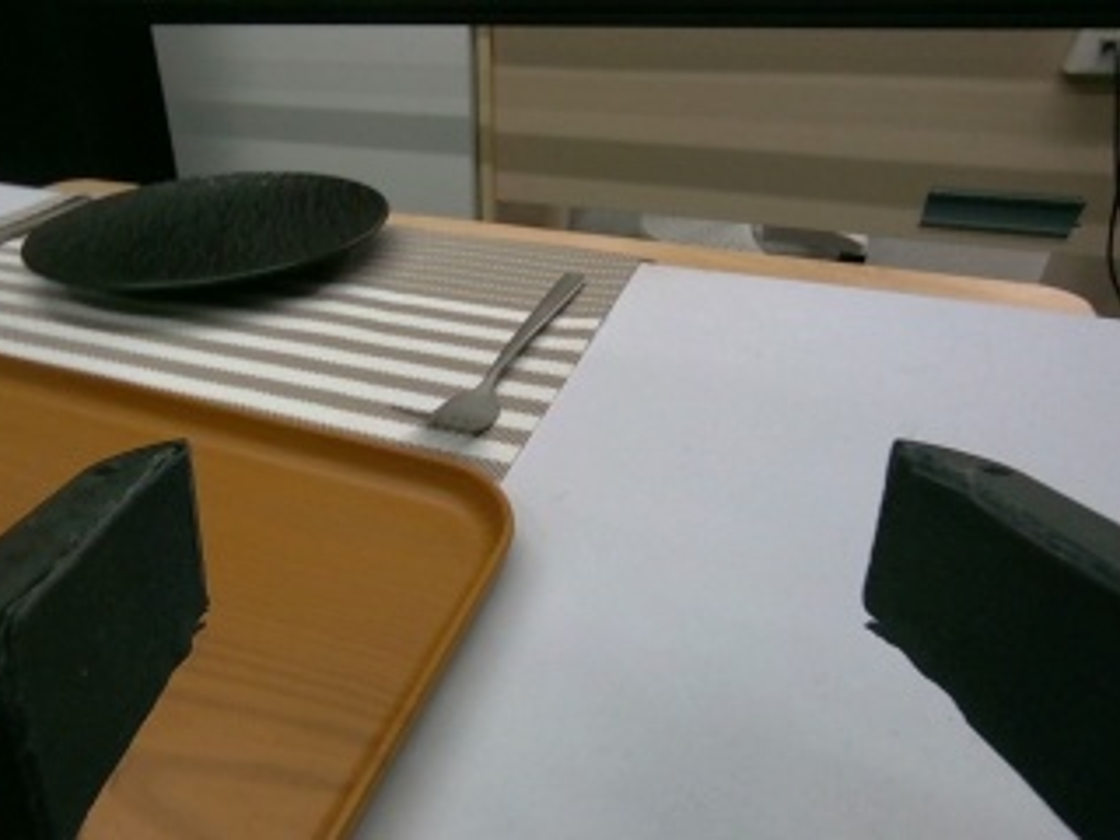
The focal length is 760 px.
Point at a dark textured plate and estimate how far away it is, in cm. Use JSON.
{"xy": [183, 236], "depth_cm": 46.8}
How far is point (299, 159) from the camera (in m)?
1.638
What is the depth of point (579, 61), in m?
1.362
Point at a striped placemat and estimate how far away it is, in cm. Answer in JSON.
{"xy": [337, 351], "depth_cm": 34.7}
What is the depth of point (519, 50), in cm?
139.1
